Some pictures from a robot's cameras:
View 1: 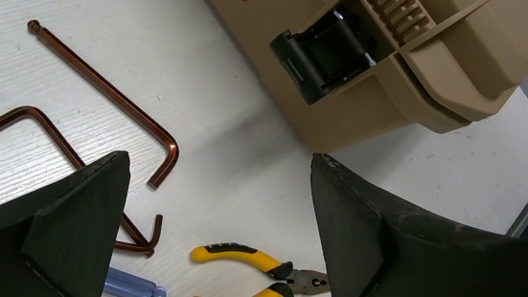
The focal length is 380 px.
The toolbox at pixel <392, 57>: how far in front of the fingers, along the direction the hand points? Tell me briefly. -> 0.104 metres in the pointing direction.
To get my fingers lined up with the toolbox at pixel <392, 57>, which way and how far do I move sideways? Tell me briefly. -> Close to 0.109 metres right.
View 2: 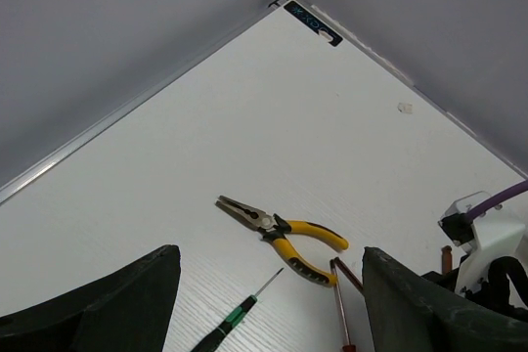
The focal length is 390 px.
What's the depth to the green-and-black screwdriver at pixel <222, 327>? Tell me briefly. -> Close to 0.374 metres.
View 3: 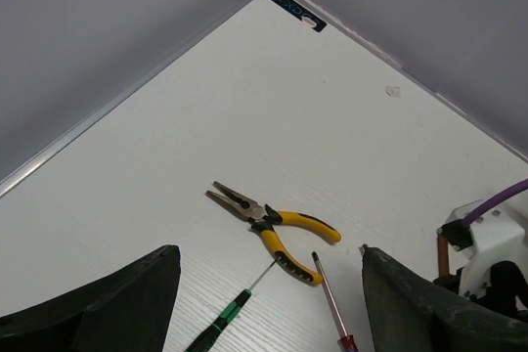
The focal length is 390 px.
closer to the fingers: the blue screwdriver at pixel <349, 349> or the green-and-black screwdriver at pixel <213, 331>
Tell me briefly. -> The green-and-black screwdriver is closer.
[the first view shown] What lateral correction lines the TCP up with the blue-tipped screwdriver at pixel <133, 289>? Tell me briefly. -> 0.068 metres left.
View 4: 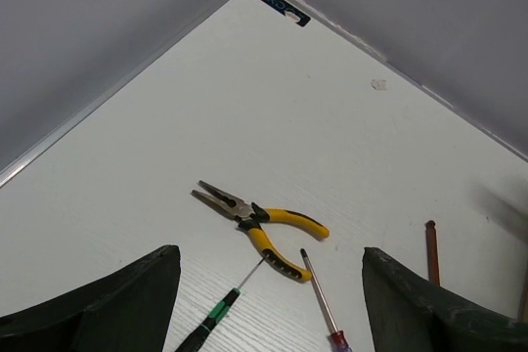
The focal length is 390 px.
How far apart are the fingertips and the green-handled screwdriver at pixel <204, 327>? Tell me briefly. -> It measures 0.243 metres.
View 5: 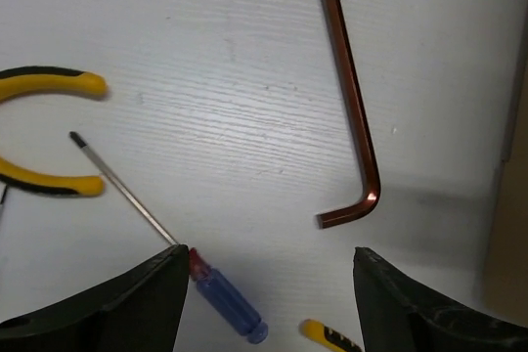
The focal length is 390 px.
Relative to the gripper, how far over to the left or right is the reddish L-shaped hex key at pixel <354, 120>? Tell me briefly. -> Should be 0.052 metres right.
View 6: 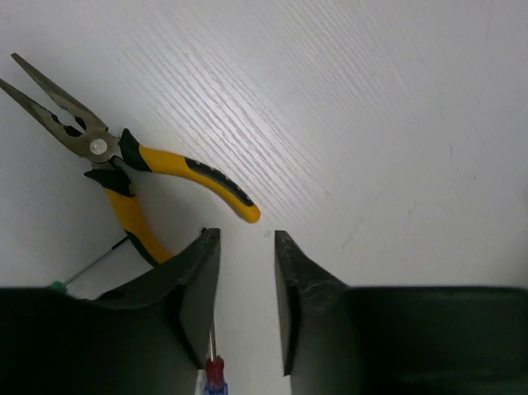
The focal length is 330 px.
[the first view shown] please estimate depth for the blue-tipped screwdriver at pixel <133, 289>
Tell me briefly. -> Roughly 0.280 metres from the viewpoint.
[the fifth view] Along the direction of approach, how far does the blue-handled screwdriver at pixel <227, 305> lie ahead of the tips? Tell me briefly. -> About 0.025 metres along the axis.
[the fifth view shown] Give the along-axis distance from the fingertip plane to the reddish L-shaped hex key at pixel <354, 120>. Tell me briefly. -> Approx. 0.126 metres.
